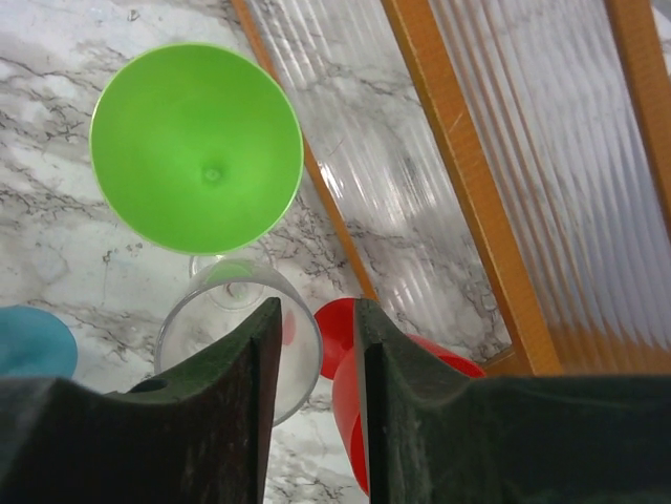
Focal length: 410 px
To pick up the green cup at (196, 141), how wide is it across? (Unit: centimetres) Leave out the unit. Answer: 8.2
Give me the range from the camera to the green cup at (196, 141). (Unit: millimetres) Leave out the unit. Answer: 238
